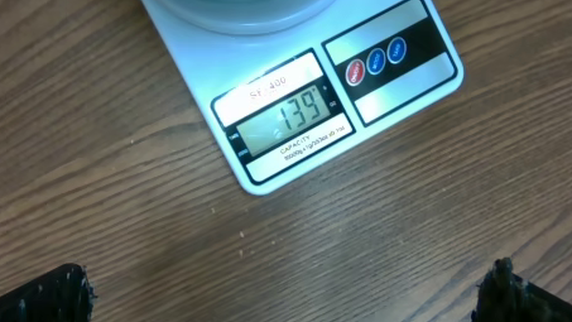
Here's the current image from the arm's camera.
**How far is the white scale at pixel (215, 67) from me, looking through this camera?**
23.2 cm

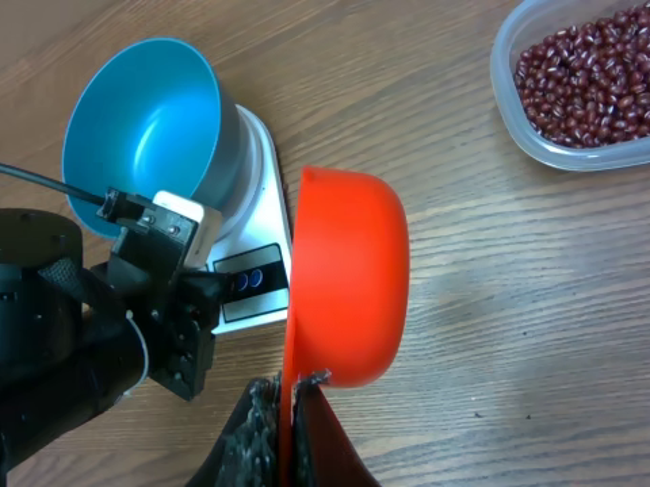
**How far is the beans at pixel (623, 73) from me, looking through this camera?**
27.2 cm

